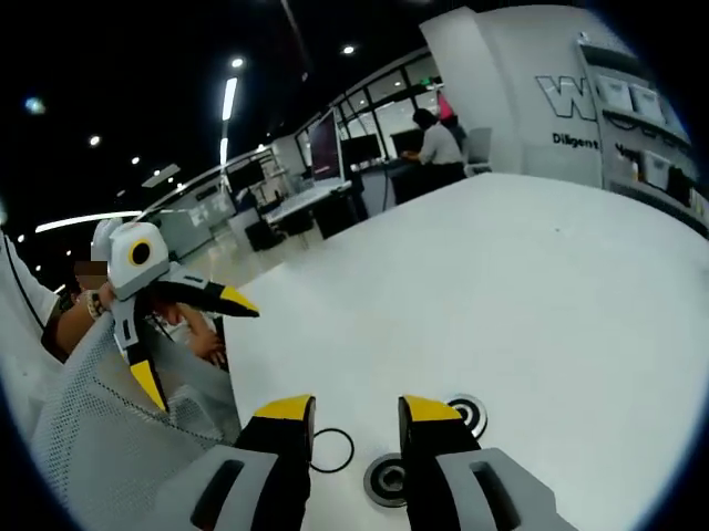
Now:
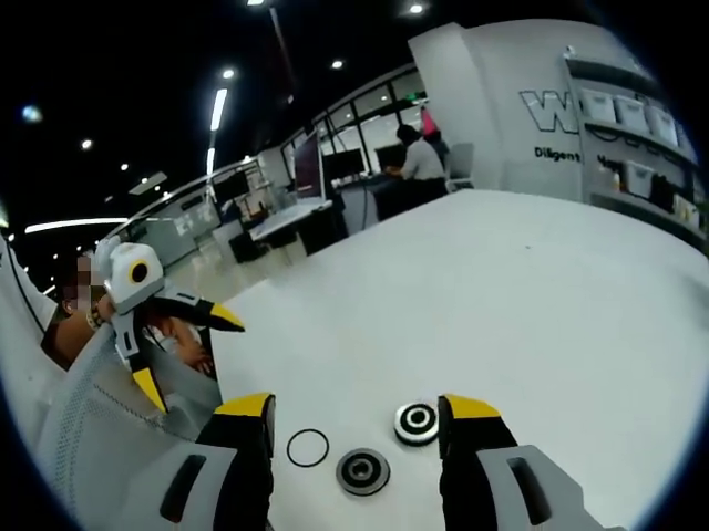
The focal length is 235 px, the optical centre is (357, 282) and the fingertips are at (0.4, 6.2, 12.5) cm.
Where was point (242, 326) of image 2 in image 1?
[256, 311]
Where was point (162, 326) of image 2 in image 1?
[167, 314]
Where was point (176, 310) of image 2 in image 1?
[183, 295]
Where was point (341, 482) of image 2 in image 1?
[369, 492]
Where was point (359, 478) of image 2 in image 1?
[391, 488]
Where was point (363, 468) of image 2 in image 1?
[396, 477]
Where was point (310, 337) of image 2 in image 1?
[330, 323]
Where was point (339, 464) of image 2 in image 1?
[368, 470]
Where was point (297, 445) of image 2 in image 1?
[317, 447]
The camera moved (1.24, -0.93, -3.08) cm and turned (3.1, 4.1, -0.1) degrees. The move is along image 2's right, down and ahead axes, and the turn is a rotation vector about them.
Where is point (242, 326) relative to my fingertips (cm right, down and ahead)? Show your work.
In image 1: (256, 311)
Lens distortion: small
Without the rotation = (256, 311) rotated by (-3.1, -4.1, 0.1) degrees = (234, 325)
Shift in x = 234 − 242 = -8 px, too small to triangulate
Depth by eye ≈ 24.9 cm
Right of the camera ≈ -13.5 cm
Down from the camera ≈ 5.2 cm
From the fingertips = (right, down, depth) − fingertips = (-13.5, 5.2, 24.9) − (0.4, 6.2, 12.5) = (-13.9, -1.0, 12.4) cm
If I closed now, would that point be between the fingertips? no
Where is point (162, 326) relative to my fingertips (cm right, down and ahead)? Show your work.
In image 1: (167, 314)
Lens distortion: too large to triangulate
Depth by eye ≈ 21.3 cm
Right of the camera ≈ -24.2 cm
Down from the camera ≈ 5.5 cm
From the fingertips = (right, down, depth) − fingertips = (-24.2, 5.5, 21.3) − (0.4, 6.2, 12.5) = (-24.6, -0.7, 8.8) cm
If I closed now, would that point be between the fingertips? no
